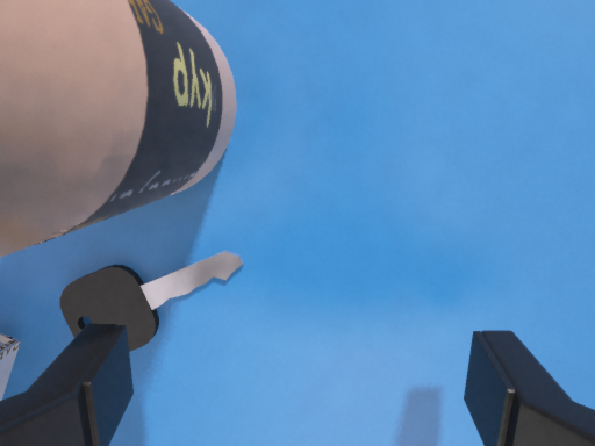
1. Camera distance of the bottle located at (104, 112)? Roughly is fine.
6 cm or so.
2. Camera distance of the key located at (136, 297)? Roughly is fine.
14 cm or so.
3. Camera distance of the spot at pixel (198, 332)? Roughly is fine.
14 cm or so.
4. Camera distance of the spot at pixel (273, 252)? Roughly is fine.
14 cm or so.
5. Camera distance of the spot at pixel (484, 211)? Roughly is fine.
13 cm or so.
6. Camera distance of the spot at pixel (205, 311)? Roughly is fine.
14 cm or so.
